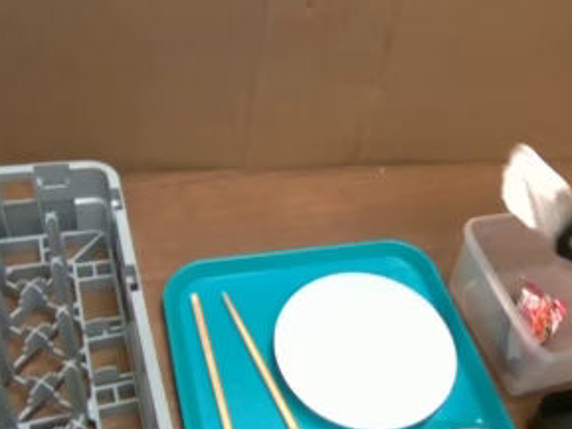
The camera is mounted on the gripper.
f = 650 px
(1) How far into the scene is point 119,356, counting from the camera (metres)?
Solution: About 0.612 metres.
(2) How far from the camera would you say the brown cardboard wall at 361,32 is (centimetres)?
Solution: About 71.0 centimetres.
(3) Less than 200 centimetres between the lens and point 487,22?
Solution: Yep.
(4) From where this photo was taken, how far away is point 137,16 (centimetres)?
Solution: About 65.3 centimetres.
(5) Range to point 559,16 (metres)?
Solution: About 0.739 metres.
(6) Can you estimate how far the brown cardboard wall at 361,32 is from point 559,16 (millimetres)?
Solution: About 245 millimetres.
